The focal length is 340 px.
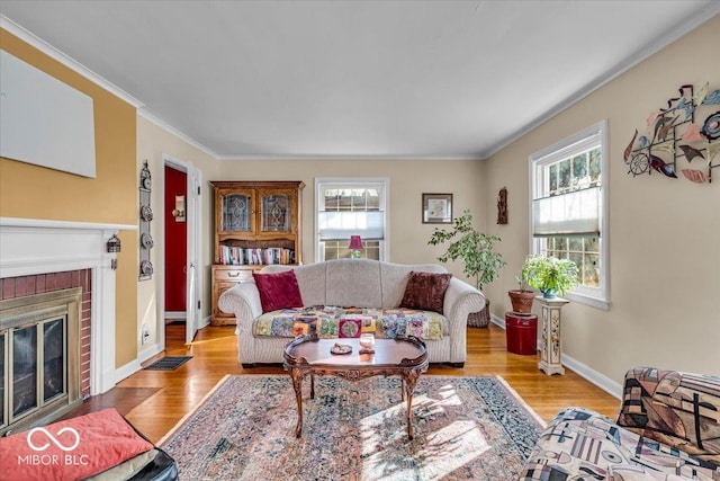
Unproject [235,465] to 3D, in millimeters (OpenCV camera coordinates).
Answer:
(-671, 1214, 1827)

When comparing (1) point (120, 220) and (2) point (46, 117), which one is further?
(1) point (120, 220)

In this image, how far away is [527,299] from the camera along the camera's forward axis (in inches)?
142

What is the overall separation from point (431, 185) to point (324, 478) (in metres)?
4.34

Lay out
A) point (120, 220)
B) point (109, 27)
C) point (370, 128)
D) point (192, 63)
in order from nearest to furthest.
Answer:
point (109, 27)
point (192, 63)
point (120, 220)
point (370, 128)

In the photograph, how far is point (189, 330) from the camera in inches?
156

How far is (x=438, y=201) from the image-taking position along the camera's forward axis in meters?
5.31

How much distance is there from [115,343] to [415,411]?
2583mm

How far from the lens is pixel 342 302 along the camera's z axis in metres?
3.93

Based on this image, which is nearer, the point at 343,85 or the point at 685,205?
the point at 685,205

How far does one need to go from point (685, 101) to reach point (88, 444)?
11.3ft

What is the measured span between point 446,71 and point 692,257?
6.60ft

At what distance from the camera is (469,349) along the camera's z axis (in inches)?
146

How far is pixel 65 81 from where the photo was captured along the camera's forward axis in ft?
7.90

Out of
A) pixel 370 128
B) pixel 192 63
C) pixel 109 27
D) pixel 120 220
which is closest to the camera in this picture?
pixel 109 27

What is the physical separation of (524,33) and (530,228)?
2327mm

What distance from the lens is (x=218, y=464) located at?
1.84m

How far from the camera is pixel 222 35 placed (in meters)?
2.11

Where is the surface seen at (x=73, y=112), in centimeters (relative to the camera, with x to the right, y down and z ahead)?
(-205, -92, 243)

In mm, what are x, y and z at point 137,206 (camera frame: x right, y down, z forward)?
(-2126, -323, 3240)

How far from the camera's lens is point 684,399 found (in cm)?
137

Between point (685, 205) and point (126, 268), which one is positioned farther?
point (126, 268)

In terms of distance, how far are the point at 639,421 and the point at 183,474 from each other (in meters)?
2.18
